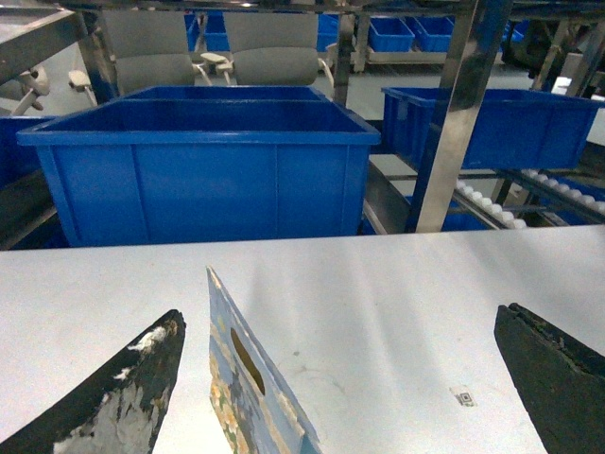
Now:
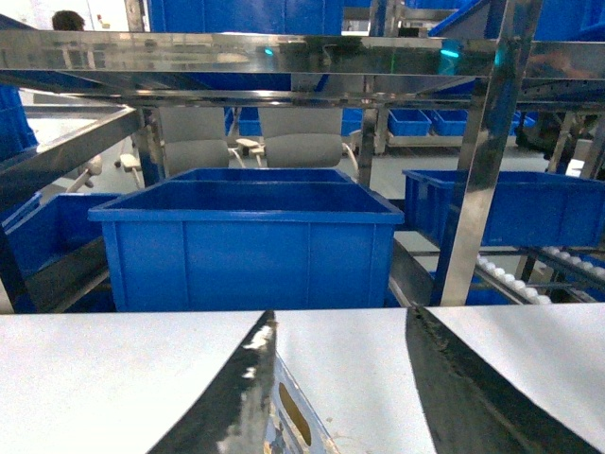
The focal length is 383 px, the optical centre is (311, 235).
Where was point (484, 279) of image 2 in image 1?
[461, 203]
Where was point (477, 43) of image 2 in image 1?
out of view
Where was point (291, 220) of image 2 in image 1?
[255, 142]
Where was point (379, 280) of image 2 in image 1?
[353, 205]
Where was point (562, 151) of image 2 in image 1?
[550, 68]
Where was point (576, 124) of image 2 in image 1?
[568, 36]
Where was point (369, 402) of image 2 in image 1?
[338, 333]
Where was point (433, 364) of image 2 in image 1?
on the gripper
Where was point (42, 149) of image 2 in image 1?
out of view
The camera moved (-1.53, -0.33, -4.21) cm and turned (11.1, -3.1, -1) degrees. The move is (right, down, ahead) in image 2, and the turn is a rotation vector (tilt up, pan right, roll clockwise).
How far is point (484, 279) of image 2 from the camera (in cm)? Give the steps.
Match in image 1: (461, 203)
Lens distortion: small
Corrected for the turn = (461, 203) rotated by (-11.1, 3.1, 1) degrees = (486, 280)
Shift in x = 486 − 484 = 2 px, too small to triangulate
Depth by eye ≈ 85.7 cm
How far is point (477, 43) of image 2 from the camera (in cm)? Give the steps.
Match in image 1: out of view, so can't triangulate
Depth by eye ≈ 39.5 cm
